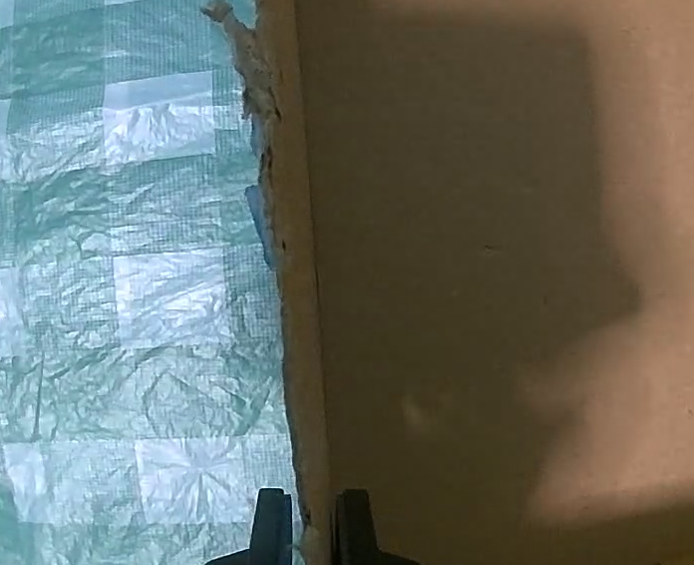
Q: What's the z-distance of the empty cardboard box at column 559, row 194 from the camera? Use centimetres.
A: Around 19.3 cm.
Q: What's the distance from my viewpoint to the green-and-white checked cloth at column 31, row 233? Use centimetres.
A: Around 18.3 cm.
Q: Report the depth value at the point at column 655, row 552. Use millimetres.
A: Around 198 mm.
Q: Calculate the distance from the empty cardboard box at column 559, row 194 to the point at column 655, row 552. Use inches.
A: Around 5.5 in.
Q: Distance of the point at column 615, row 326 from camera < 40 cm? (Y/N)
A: Y.
